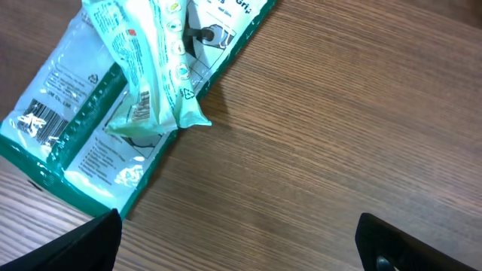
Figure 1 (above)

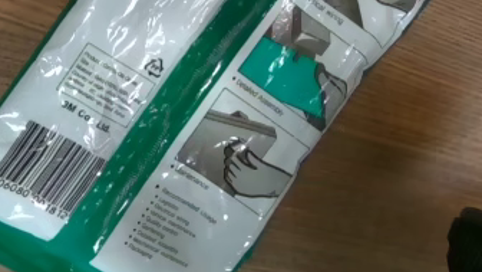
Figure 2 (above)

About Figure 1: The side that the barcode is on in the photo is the left.
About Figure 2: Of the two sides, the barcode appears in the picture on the left.
